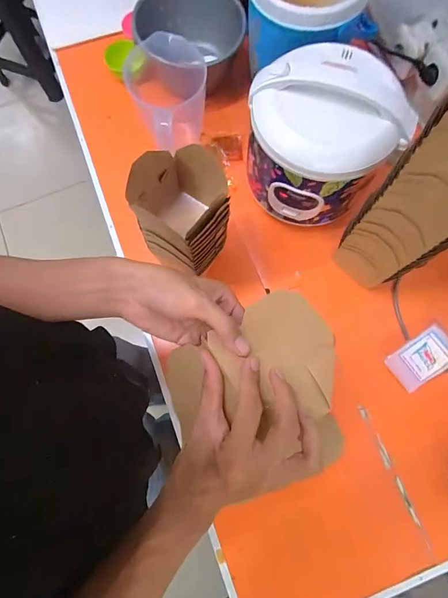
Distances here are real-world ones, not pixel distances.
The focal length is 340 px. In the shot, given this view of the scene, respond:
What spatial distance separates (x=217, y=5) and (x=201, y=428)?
884 millimetres

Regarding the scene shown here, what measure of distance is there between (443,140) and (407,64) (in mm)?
488

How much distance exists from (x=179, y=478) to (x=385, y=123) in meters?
0.55

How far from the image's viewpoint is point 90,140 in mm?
920

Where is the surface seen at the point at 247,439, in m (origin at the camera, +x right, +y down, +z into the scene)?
(0.019, 0.116, 0.281)

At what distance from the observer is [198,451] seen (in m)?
0.29

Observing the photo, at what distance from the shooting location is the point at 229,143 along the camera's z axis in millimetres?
794

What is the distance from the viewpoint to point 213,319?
1.019 ft

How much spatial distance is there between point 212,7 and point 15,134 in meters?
1.57

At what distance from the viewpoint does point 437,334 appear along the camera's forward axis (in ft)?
2.11

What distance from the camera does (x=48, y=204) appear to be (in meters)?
1.61

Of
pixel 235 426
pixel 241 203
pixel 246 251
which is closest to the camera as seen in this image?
pixel 235 426

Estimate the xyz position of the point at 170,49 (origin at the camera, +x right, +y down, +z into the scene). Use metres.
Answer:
(-0.105, -0.486, 0.668)

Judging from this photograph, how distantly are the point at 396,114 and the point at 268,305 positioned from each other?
384 millimetres

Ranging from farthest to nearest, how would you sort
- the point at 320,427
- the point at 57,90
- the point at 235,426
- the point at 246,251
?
the point at 57,90 > the point at 246,251 > the point at 320,427 > the point at 235,426

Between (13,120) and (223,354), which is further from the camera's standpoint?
(13,120)

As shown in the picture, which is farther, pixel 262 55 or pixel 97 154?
pixel 97 154

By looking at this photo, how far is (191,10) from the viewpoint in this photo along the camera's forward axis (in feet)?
2.50

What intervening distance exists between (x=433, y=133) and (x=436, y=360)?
424 millimetres

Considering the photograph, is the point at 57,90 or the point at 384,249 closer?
the point at 384,249

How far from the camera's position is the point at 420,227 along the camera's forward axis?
1.528 ft

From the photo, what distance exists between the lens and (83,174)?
2.07 m

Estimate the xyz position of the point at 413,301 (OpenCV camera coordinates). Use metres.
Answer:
(0.404, 0.004, 0.729)
